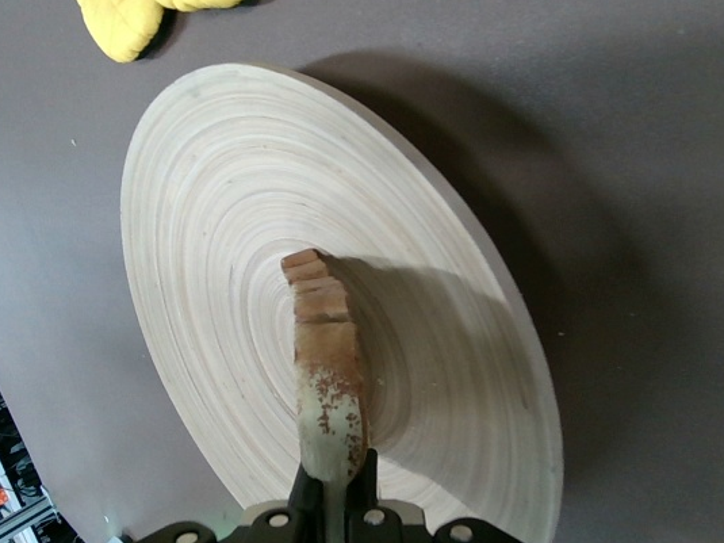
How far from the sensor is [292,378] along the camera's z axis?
32.6cm

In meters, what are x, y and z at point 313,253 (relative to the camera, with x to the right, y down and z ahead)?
(-0.024, -0.009, 0.261)

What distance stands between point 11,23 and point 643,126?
529 millimetres

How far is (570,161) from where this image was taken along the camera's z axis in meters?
0.18

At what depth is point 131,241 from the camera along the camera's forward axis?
341 millimetres

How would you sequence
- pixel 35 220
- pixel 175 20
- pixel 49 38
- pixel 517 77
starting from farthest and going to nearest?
pixel 35 220, pixel 49 38, pixel 175 20, pixel 517 77

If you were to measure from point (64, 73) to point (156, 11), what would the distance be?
0.19m

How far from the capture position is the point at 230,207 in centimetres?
29.2

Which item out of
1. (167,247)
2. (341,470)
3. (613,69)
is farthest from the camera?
(167,247)

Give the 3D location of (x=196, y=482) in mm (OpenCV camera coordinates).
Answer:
(-173, 222, 545)

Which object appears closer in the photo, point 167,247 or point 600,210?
point 600,210

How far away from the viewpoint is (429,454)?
259mm

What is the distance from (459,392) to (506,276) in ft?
0.22

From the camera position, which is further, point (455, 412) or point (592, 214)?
point (455, 412)

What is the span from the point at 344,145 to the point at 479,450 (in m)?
0.14

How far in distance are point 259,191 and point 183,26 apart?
0.12 meters

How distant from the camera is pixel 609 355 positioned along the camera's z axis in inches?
7.58

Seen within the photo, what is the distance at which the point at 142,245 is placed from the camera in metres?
0.34

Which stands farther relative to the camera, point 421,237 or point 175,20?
point 175,20

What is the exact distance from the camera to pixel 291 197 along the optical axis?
25.8cm

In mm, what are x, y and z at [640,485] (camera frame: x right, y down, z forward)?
(110, 84, 199)

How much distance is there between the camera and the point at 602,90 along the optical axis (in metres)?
0.17

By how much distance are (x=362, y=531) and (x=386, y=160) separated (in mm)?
132
